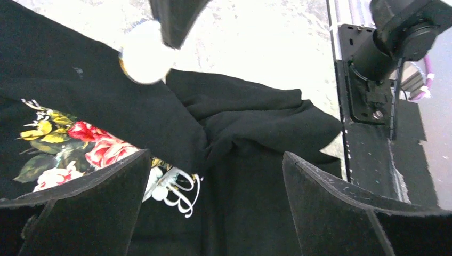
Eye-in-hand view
how far is the garment at pixel <217, 124> away from the gripper tips
Use millimeters. 109
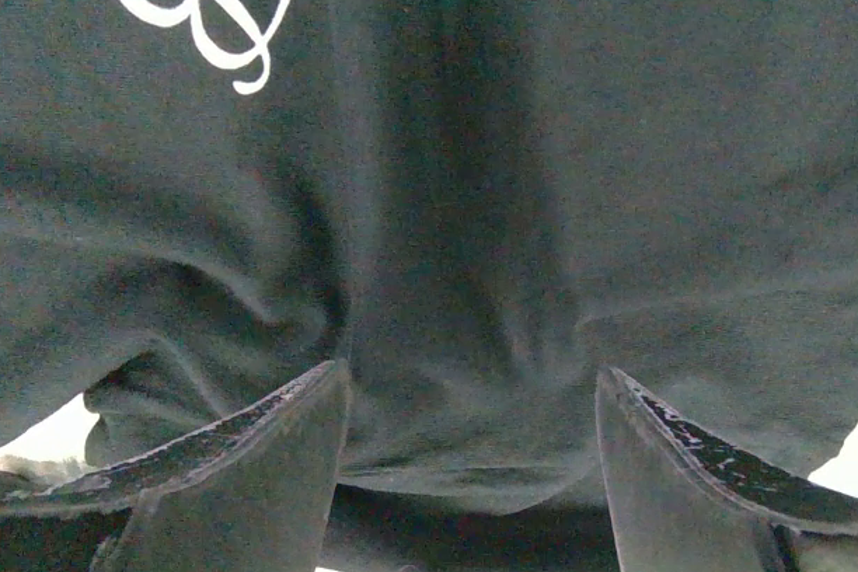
how far is the garment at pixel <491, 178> away from the gripper tips
Use millimeters. 51
